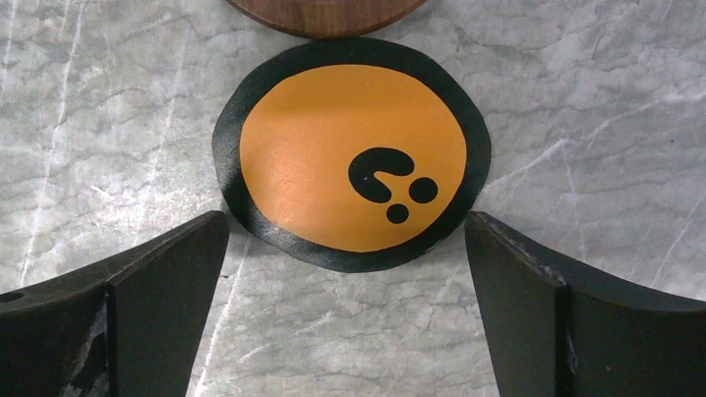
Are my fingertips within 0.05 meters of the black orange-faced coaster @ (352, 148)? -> Yep
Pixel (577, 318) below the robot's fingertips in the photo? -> Yep
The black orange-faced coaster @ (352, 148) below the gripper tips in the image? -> Nope
